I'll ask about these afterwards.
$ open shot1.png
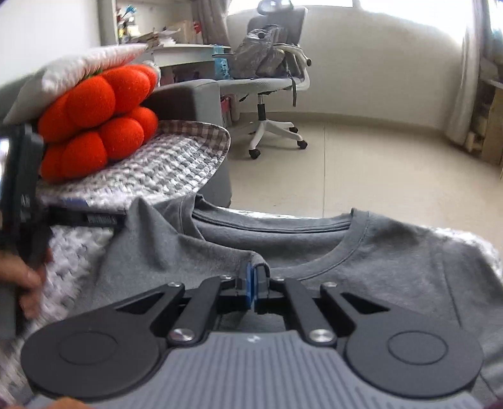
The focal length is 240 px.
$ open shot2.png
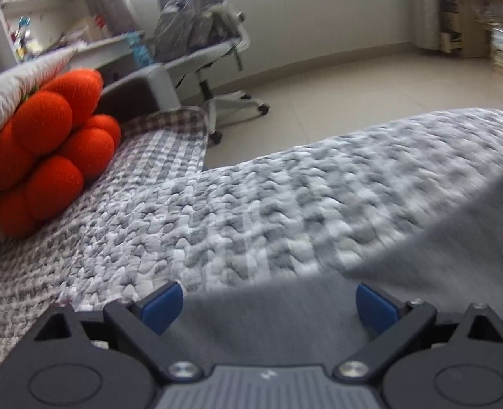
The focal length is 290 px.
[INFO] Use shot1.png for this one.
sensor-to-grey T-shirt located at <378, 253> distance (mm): 188
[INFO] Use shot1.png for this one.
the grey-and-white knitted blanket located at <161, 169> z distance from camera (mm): 497
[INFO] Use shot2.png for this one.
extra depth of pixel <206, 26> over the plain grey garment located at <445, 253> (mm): 1152
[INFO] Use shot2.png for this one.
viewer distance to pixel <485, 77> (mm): 1251
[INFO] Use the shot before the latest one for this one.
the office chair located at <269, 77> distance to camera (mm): 1273
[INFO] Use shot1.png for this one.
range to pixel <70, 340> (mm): 42
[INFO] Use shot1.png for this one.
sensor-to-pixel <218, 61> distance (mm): 1516
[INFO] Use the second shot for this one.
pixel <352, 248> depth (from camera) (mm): 202
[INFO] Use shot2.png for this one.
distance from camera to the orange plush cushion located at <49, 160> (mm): 466
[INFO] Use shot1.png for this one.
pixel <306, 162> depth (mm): 1325
